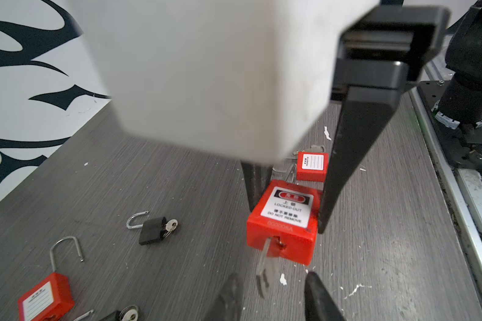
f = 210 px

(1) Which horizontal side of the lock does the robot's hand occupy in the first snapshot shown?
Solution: right
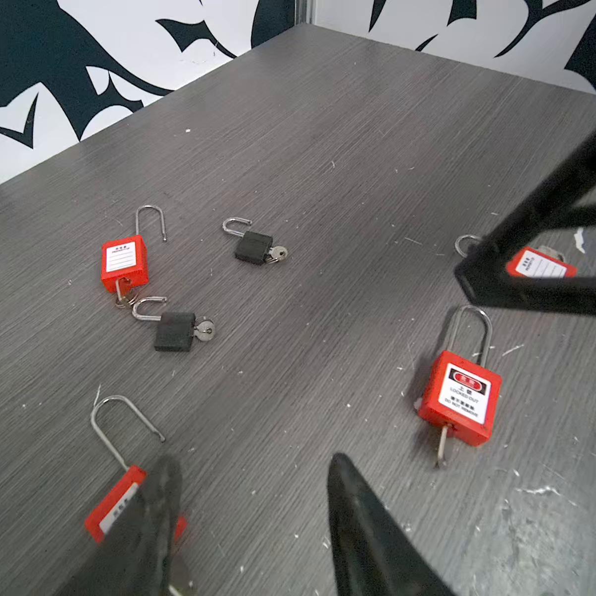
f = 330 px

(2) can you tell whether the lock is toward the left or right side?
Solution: right
